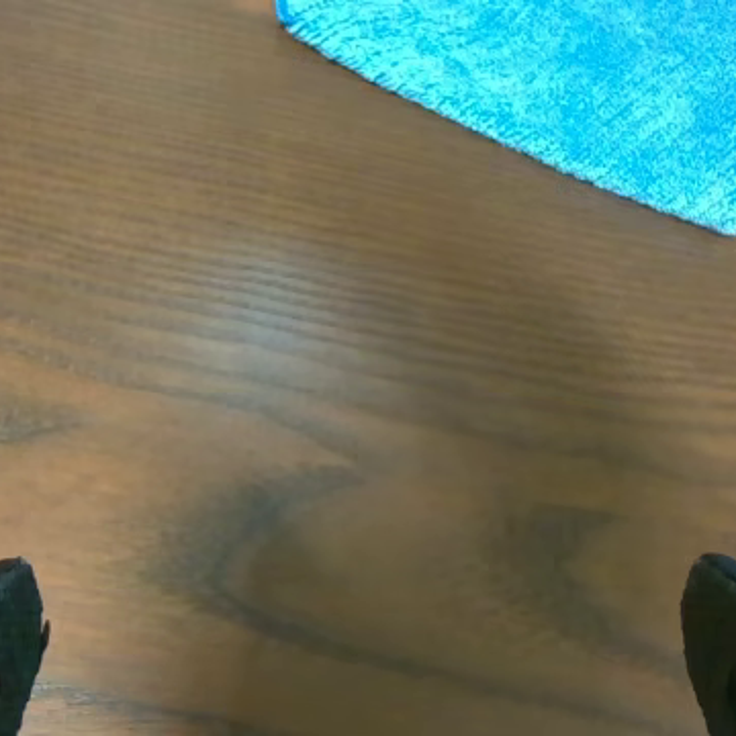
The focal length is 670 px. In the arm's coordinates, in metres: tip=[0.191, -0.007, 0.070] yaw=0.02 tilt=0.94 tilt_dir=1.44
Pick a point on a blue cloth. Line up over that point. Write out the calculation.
Blue cloth: pixel (677, 99)
Going straight down, the gripper lands at: (286, 657)
Gap right in the picture: about 0.140 m
Gap up in the picture: about 0.202 m
Picture right, in the arm's axes = (cos(yaw), sin(yaw)) = (cos(0.02), sin(0.02)) = (1.000, 0.020)
Picture up, in the arm's axes = (-sin(yaw), cos(yaw)) = (-0.020, 1.000)
Move = gap right * picture right + gap up * picture up = 0.140 * (1.000, 0.020) + 0.202 * (-0.020, 1.000) = (0.136, 0.205) m
New position = tip + move = (0.191, -0.007) + (0.136, 0.205) = (0.327, 0.198) m
Distance to move = sqrt(0.136^2 + 0.205^2) = 0.246 m
Already lined up (within 0.02 m)? 0.246 >= 0.02, so no
